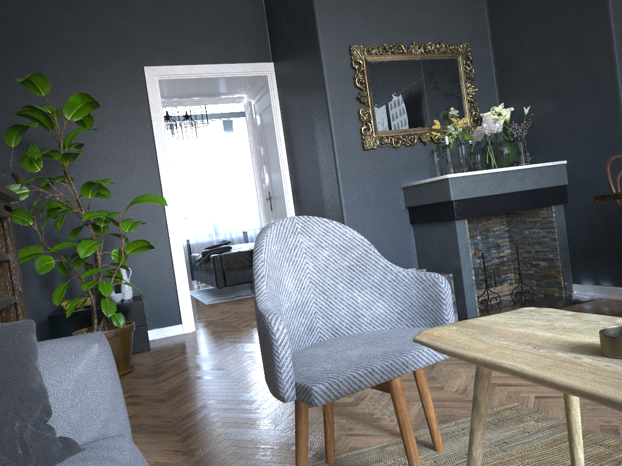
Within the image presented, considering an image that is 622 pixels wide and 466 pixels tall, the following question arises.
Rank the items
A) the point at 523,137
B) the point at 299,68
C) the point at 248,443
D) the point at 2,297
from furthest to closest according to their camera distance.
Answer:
the point at 299,68, the point at 523,137, the point at 2,297, the point at 248,443

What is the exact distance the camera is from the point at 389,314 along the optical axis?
175 cm

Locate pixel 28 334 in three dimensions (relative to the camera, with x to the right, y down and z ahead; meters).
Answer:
(-0.57, 0.19, 1.09)

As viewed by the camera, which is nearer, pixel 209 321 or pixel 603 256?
pixel 603 256

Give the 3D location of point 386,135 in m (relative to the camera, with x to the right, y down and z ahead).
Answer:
(0.56, -0.79, 3.99)

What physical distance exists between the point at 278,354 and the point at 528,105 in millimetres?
3525

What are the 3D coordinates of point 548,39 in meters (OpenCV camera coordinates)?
(1.69, -1.43, 3.82)

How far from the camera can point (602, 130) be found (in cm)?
351

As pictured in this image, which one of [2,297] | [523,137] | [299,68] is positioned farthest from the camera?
[299,68]

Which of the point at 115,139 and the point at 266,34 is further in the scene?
the point at 266,34

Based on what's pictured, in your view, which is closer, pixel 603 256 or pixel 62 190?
pixel 603 256

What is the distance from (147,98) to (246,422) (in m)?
3.23

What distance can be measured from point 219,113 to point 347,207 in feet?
20.6

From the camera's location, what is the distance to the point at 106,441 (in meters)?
1.07

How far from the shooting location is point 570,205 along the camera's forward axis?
385 centimetres

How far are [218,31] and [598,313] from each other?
3754 millimetres

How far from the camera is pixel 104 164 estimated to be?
443 centimetres

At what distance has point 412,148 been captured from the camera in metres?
4.11

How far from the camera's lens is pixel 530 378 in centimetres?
71

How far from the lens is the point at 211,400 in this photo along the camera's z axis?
260 centimetres

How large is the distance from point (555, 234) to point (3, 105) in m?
4.28

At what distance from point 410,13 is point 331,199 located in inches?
61.2

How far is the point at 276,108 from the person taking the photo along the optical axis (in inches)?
193
